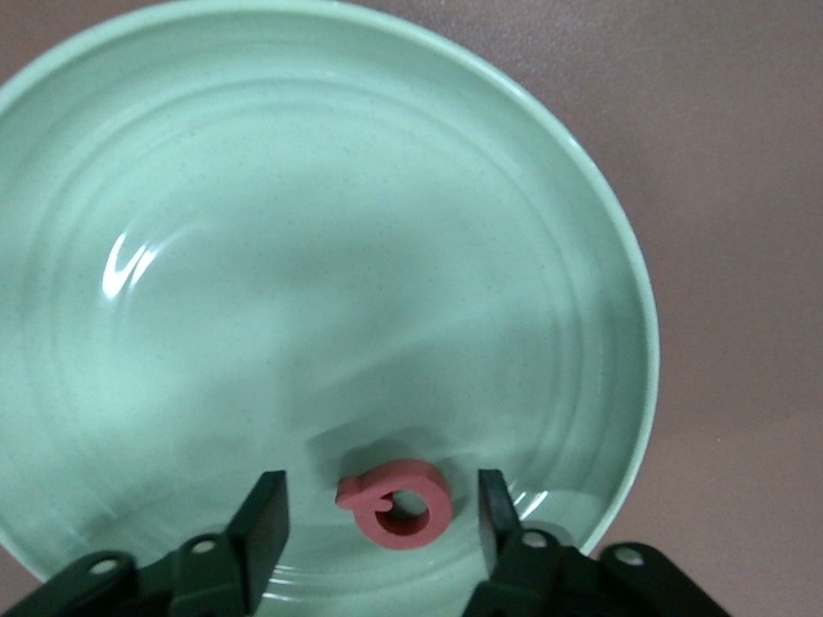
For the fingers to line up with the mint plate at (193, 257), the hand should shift 0.053 metres to the left.
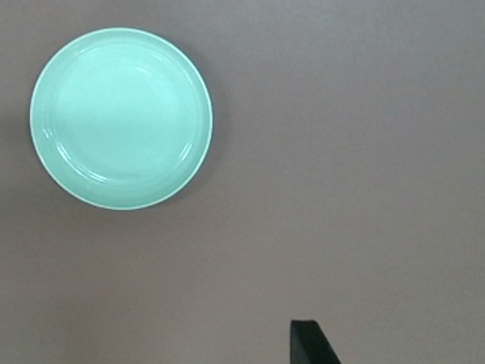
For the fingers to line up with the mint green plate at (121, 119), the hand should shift 0.038 metres to the left.
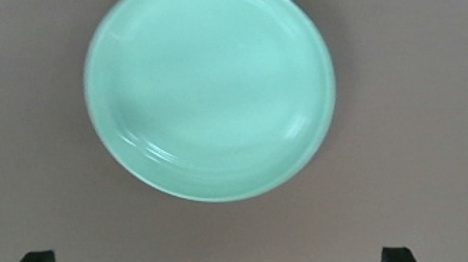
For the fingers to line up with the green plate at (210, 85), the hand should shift 0.024 metres to the left.
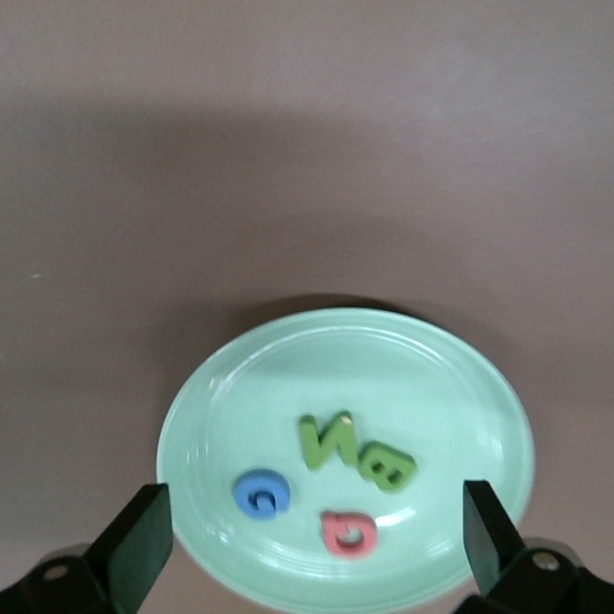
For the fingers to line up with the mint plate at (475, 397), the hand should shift 0.080 metres to the right.
